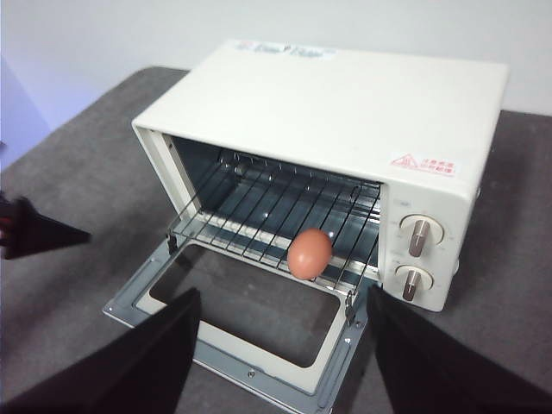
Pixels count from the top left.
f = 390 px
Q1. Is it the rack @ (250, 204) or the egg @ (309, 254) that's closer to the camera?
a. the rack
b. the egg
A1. b

